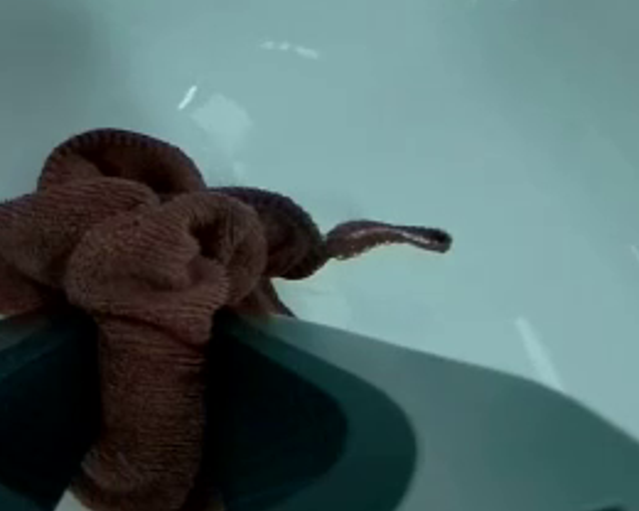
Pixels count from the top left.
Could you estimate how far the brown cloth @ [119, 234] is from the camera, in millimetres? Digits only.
76
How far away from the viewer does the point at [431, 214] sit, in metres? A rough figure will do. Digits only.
0.20
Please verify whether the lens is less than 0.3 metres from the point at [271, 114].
Yes.
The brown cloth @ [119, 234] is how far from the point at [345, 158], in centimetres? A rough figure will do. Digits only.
12
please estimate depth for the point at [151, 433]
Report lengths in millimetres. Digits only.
93
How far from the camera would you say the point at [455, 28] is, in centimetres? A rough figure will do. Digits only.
19
